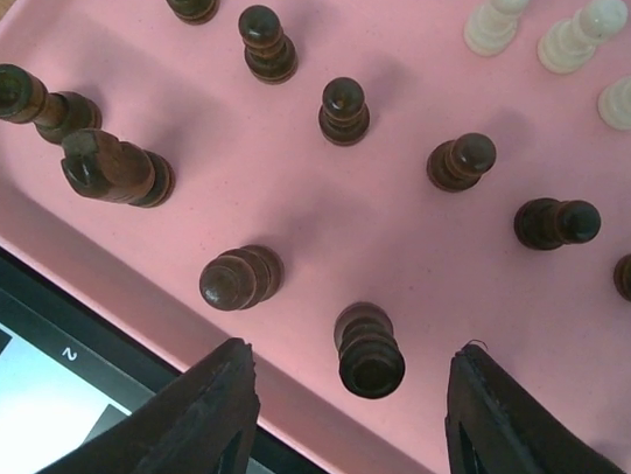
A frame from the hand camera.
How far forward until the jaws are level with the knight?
2.9 centimeters
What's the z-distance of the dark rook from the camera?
9.2 centimeters
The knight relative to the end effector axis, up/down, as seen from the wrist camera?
up by 3.3 centimeters
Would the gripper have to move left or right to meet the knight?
left
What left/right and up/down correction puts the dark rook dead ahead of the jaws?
right by 0.2 centimeters / up by 0.6 centimeters
